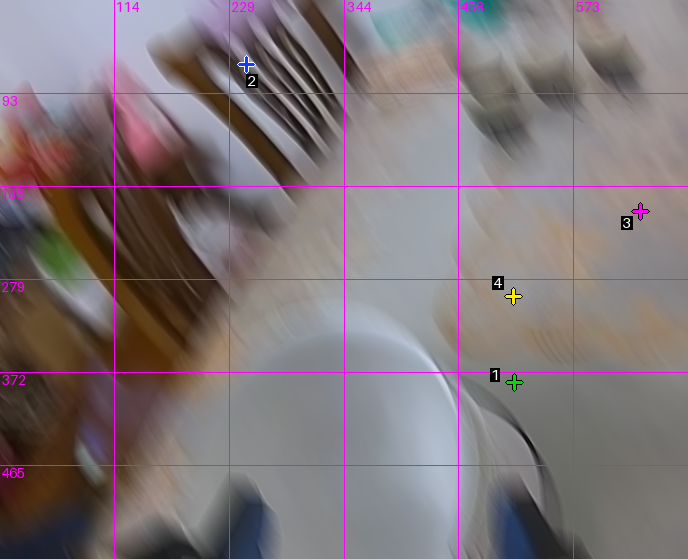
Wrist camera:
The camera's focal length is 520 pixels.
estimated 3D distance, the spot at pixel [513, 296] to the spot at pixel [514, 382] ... 0.073 m
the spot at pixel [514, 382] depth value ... 0.318 m
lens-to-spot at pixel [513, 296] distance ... 0.366 m
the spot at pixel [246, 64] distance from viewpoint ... 1.100 m
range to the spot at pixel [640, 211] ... 0.362 m
